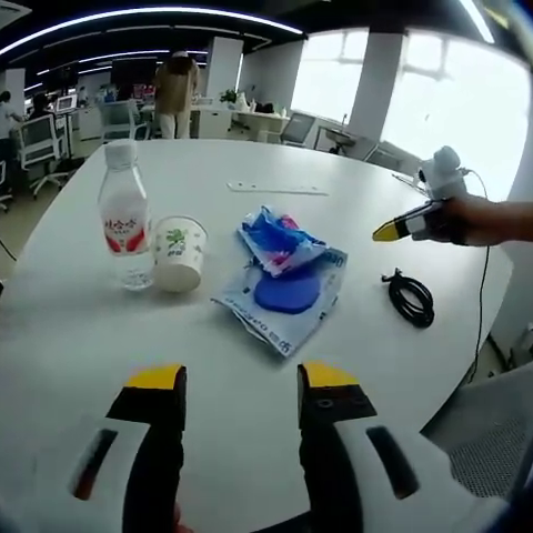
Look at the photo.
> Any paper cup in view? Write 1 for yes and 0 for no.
1
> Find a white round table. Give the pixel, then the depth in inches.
58,344, 7 inches
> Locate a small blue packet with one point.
278,245
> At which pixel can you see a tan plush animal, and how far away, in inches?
The camera can't see the tan plush animal from here.
